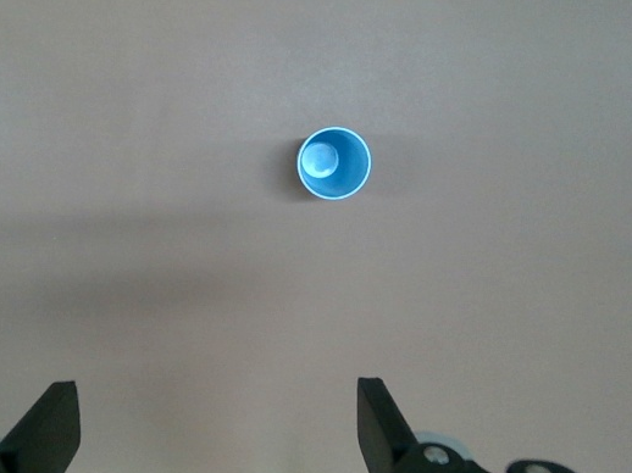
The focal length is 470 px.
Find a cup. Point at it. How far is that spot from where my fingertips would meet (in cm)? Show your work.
Where the fingertips would meet: at (218, 387), depth ~ 16.4 cm
Cup: at (334, 157), depth ~ 61.0 cm
Forward = object depth - fingertip depth = 61.0 - 16.4 = 44.6 cm
Right of the fingertips ~ 12.1 cm
Down from the fingertips ~ -13.4 cm
Straight-line distance = sqrt(forward**2 + right**2 + down**2) = sqrt(44.6**2 + 12.1**2 + (-13.4)**2) = 48.1 cm
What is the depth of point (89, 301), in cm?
65.3
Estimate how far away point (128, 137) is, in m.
0.614
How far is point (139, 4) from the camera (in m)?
0.586
